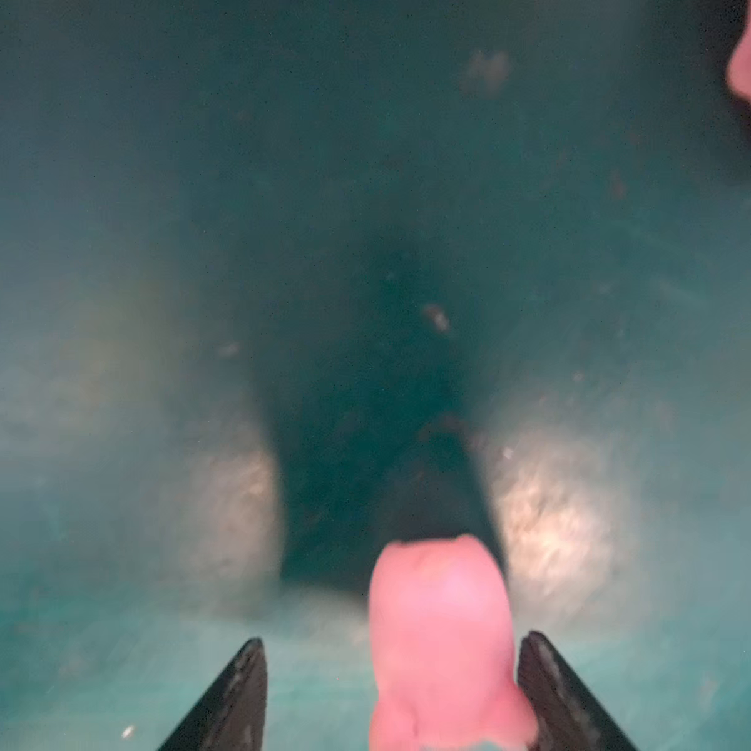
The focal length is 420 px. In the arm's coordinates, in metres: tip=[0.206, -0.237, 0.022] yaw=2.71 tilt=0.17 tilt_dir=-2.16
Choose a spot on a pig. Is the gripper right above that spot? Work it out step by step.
Pig: at (440, 651)
Spot straight below the gripper: (392, 645)
Gap right in the image ≈ 0.010 m
Gap up in the image ≈ 0.007 m
Image right, in the arm's axes = (cos(yaw), sin(yaw)) = (cos(2.71), sin(2.71)) = (-0.908, 0.418)
Image up, in the arm's axes = (-sin(yaw), cos(yaw)) = (-0.418, -0.908)
Move = gap right × image right + gap up × image up = 0.010 × (-0.908, 0.418) + 0.007 × (-0.418, -0.908) = (-0.012, -0.002) m
New position = tip + move = (0.206, -0.237) + (-0.012, -0.002) = (0.194, -0.239) m
Length of the move = √((-0.012)² + (-0.002)²) = 0.012 m
Lined up (within 0.02 m)? 0.012 < 0.02, so yes
